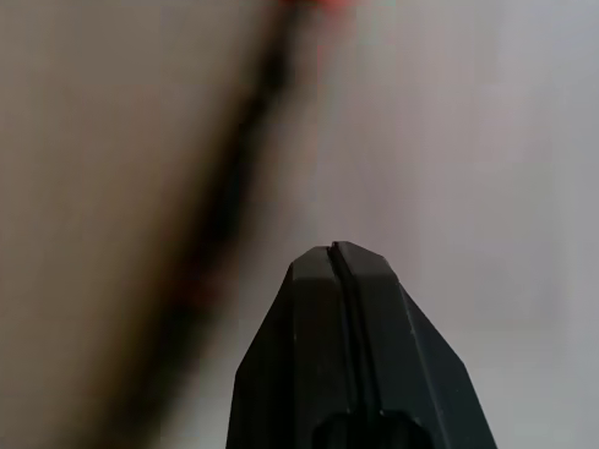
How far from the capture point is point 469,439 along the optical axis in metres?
0.058

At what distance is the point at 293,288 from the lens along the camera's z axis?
0.242ft

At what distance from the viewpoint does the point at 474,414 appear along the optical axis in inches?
2.40

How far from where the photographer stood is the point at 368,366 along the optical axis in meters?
0.062

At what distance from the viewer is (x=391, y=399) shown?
2.30 inches

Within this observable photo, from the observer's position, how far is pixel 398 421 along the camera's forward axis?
5.8 centimetres

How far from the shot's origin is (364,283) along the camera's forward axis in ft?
0.234

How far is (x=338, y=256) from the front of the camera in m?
0.083
